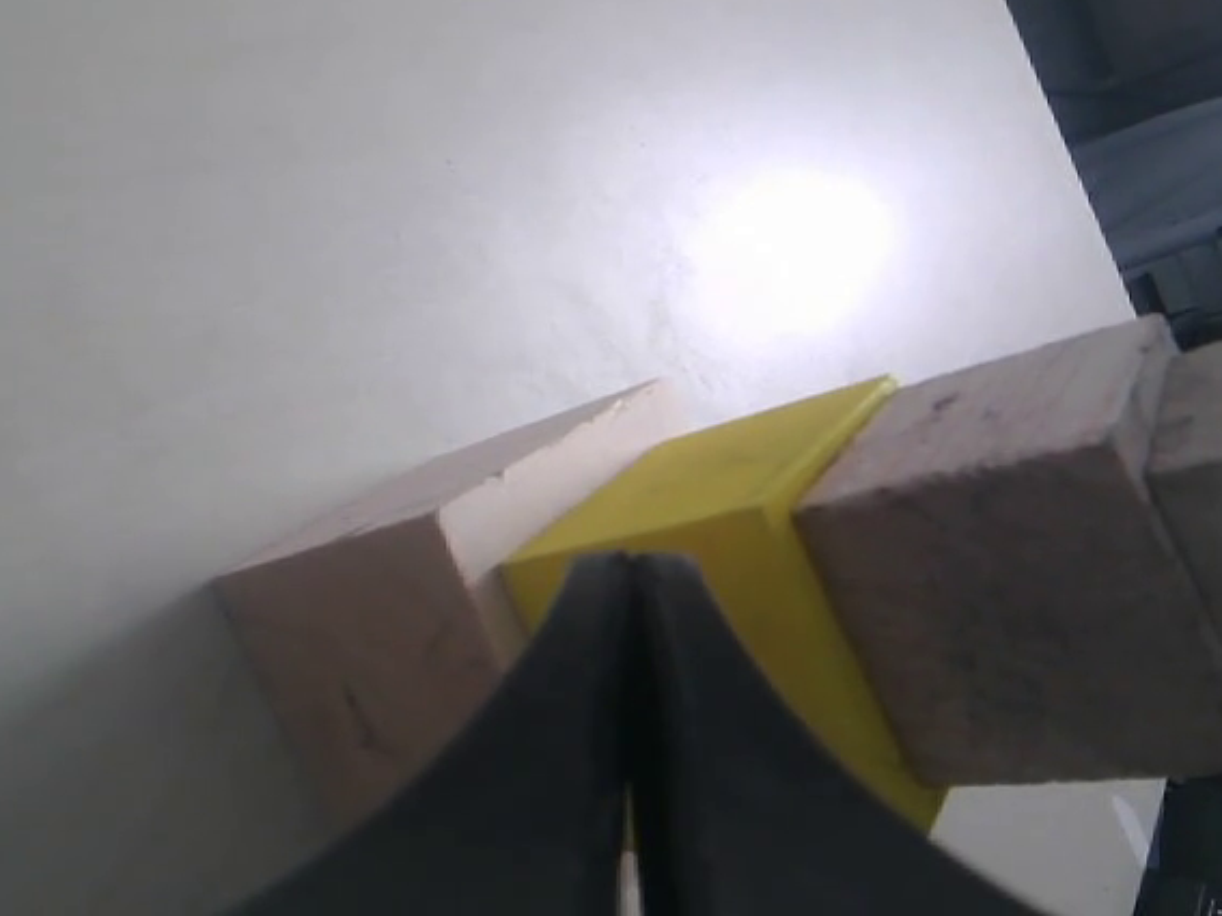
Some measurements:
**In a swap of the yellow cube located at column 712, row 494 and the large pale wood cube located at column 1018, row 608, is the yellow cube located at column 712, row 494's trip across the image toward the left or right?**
Right

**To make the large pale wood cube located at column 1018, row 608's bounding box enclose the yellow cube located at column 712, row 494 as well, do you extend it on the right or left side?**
Left

